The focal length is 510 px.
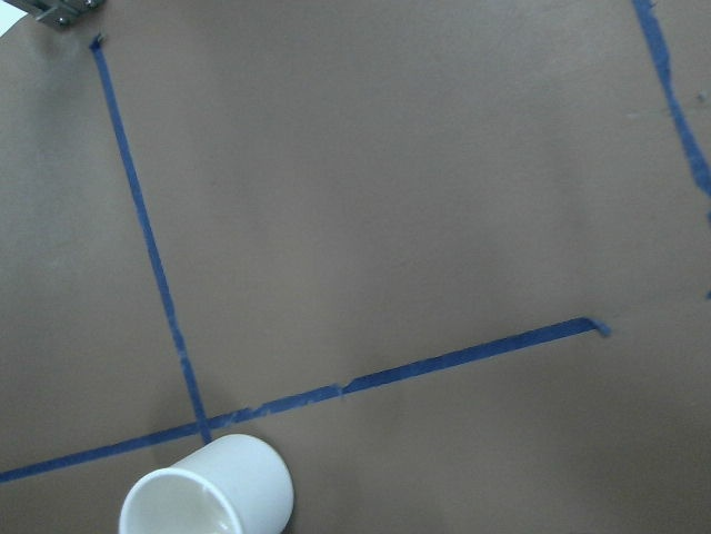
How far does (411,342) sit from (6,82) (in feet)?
1.461

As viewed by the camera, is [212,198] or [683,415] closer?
[683,415]

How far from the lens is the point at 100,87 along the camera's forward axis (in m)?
0.445

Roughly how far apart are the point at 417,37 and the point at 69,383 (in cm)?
41.5

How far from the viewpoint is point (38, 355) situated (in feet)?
1.552

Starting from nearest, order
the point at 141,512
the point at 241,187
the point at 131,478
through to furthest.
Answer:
the point at 141,512
the point at 241,187
the point at 131,478

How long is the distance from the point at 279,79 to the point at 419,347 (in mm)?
228

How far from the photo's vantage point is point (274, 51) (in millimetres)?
394

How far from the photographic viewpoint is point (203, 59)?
0.413 m

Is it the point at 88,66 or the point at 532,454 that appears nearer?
the point at 532,454

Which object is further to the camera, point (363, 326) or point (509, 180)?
point (363, 326)

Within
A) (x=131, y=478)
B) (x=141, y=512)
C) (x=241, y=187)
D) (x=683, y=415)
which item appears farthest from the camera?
(x=131, y=478)

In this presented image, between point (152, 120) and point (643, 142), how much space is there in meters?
0.369

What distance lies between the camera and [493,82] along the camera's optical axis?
0.347 meters

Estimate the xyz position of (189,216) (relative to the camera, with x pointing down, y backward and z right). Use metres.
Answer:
(-0.040, -0.420, -0.137)

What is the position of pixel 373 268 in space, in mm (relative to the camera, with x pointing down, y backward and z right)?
(2, -374, 12)

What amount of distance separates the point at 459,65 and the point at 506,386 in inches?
8.75

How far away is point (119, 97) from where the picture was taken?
0.439 meters

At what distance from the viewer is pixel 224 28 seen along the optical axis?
0.407m

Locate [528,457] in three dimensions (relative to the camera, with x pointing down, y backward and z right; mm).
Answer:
(130, -346, 115)

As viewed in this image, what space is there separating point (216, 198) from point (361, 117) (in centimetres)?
13.4

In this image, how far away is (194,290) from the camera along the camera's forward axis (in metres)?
0.420

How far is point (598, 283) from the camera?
1.083 feet
